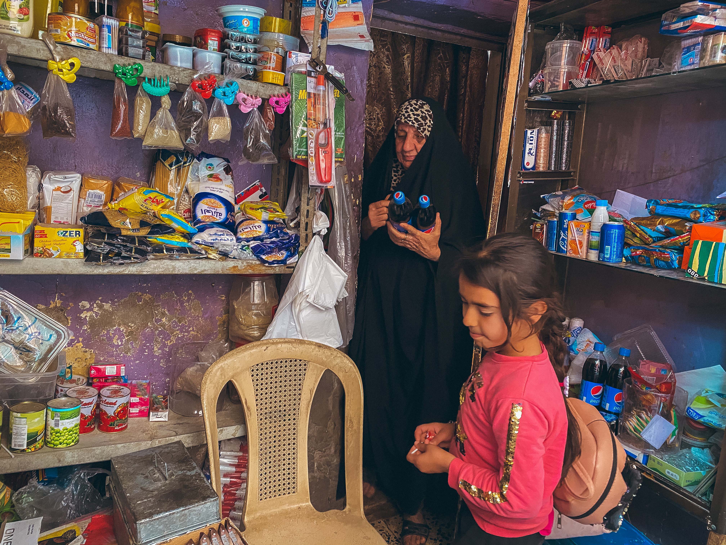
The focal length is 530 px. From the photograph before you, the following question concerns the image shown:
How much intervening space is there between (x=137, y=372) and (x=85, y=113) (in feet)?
3.00

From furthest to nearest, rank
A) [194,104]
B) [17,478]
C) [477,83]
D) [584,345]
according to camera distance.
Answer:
1. [477,83]
2. [584,345]
3. [17,478]
4. [194,104]

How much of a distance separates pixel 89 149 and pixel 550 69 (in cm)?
181

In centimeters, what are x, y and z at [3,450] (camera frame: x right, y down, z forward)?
(-100, 50, 149)

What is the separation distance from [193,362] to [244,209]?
0.64 m

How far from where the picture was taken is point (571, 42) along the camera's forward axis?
221 centimetres

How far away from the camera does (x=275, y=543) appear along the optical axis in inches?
58.6

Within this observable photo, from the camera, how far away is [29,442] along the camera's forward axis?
1491mm

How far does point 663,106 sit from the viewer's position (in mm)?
2100

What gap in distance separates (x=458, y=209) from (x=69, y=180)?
141cm

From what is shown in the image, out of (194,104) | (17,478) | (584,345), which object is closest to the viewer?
(194,104)

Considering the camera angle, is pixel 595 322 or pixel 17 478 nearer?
pixel 17 478

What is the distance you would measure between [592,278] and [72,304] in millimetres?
2132

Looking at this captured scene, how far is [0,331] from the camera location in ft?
4.77

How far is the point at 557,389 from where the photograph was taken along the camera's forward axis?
1.39 m

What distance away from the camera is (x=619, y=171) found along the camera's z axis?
2.29 m

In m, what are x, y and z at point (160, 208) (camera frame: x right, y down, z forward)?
(-0.60, -0.19, 1.58)

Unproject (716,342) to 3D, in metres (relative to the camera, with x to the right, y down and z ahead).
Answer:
(1.27, 0.25, 1.91)

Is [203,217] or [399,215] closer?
[203,217]

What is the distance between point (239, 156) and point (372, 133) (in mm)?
781

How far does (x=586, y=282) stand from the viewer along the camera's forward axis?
2465 millimetres

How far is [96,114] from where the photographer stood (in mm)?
1735

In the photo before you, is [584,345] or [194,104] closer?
[194,104]
